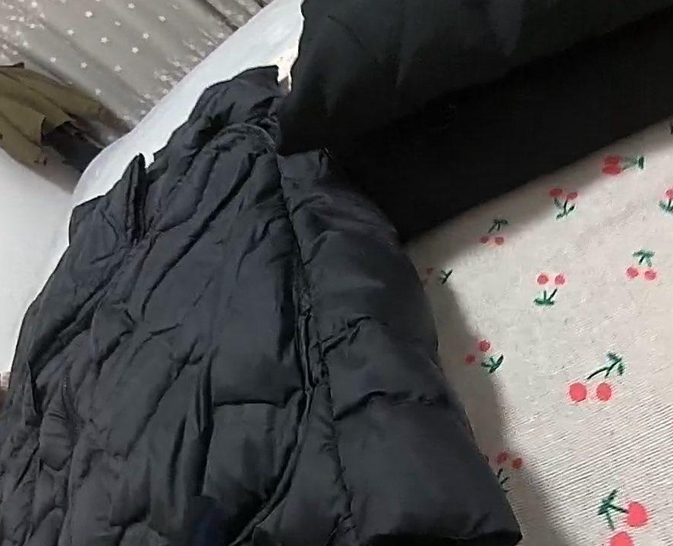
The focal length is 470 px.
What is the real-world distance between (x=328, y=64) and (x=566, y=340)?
0.445ft

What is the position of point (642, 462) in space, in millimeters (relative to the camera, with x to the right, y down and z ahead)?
(87, 48, 104)

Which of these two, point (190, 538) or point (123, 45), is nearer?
point (190, 538)

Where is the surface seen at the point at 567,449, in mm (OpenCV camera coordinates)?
(70, 49, 120)

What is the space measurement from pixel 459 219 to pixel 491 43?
0.08m

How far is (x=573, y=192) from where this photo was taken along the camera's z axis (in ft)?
0.57

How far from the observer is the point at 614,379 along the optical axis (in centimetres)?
12.4

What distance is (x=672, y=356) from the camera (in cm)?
11.4

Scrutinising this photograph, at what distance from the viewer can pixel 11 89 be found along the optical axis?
1.92m

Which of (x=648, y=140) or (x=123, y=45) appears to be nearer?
(x=648, y=140)

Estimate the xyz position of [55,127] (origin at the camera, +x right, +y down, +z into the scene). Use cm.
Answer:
(-143.4, -84.7, 207.1)

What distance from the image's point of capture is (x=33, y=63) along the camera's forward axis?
78.51 inches

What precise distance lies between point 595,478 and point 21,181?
104.68 inches

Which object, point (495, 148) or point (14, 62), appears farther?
point (14, 62)

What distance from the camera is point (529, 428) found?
0.13 m

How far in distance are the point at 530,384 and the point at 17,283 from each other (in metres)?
2.25

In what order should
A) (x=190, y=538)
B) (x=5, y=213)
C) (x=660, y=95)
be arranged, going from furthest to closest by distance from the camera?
(x=5, y=213) → (x=660, y=95) → (x=190, y=538)

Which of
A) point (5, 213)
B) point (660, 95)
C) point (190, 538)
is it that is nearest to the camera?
point (190, 538)

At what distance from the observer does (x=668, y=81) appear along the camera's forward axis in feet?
0.50

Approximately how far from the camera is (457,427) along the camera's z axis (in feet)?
0.36

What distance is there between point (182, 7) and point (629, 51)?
7.741 ft

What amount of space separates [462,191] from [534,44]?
7.5cm

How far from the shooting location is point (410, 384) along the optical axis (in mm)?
116
